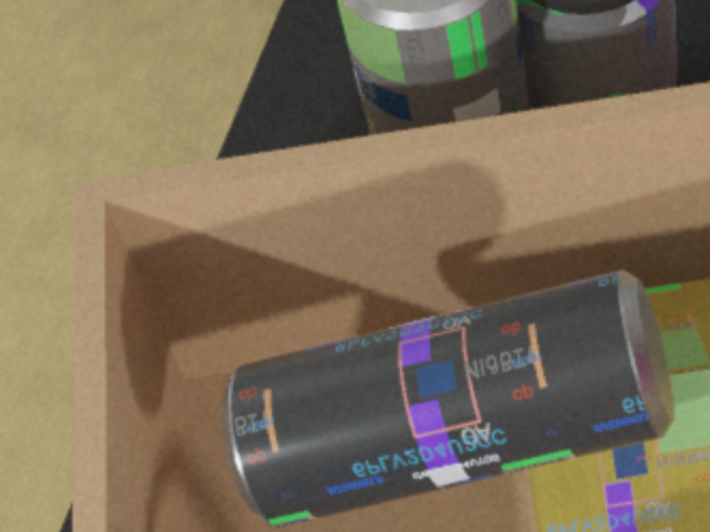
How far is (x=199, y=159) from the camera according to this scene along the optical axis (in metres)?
1.620

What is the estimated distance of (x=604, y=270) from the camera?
2.320 ft

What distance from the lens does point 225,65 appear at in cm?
167.7

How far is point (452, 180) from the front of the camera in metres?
0.656

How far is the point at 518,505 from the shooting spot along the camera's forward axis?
689 mm

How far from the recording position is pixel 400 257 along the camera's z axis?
27.17 inches

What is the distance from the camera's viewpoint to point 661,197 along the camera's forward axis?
0.673m

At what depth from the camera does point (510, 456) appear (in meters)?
0.566
